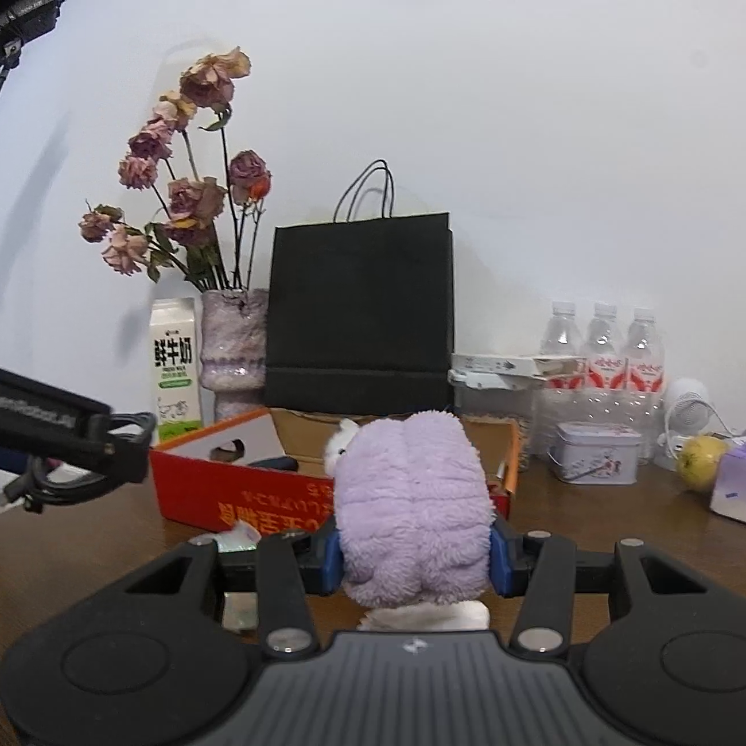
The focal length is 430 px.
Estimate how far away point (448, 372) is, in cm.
51.8
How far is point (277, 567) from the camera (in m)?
0.080
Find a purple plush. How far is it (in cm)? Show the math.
Pixel: (410, 496)
Edge pixels: (336, 521), (490, 500)
Apparent size = √((490 − 336)² + (521 − 500)²) = 155 px
True size ≈ 4.5 cm
Distance = focal length × true size / apparent size = 430 × 4.5 / 155 = 12.5 cm
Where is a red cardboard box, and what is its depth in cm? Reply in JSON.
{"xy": [206, 493], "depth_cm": 33.5}
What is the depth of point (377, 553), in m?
0.110
